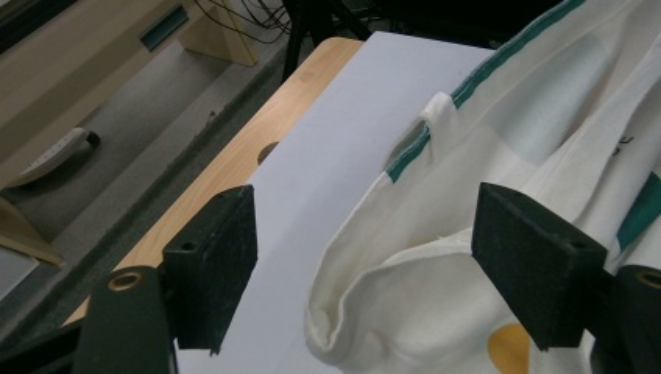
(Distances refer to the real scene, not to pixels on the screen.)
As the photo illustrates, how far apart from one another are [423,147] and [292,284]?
213 mm

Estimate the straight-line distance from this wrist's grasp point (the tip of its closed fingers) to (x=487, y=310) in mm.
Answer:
148

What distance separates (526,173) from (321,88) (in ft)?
1.135

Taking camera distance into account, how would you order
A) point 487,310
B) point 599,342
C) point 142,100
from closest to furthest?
point 599,342 < point 487,310 < point 142,100

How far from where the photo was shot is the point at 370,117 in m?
0.423

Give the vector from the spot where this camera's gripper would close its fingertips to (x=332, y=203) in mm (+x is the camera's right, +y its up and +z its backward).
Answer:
(-7, -12, -255)

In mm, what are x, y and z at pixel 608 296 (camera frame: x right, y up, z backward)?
(53, -21, -63)

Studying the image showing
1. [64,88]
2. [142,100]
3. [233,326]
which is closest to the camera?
[233,326]

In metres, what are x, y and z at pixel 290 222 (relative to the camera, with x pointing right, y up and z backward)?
(-0.042, -0.039, -0.369)

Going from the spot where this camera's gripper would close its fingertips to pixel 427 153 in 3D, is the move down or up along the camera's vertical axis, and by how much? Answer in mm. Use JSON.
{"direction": "up", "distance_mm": 24}

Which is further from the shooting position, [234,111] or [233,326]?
[234,111]

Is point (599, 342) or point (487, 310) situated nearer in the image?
point (599, 342)

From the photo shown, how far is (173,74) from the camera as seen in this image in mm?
1780

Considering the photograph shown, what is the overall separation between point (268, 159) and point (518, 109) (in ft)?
0.945

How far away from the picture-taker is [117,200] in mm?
1369

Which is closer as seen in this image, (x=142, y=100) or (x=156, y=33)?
(x=156, y=33)

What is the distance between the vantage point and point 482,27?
125.4 centimetres

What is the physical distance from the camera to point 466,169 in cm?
22.7

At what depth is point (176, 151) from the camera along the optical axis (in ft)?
4.716

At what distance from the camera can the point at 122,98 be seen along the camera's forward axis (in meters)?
1.778

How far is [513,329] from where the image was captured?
221mm

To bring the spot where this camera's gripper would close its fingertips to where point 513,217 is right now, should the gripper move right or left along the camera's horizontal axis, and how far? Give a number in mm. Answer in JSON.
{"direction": "right", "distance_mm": 34}

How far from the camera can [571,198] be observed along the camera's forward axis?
0.193 m

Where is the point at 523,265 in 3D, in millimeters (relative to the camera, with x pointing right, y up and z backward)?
(46, -19, -79)

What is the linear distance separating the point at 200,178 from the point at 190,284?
43.1cm

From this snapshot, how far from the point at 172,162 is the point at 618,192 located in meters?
1.469

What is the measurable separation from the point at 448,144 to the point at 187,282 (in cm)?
15.8
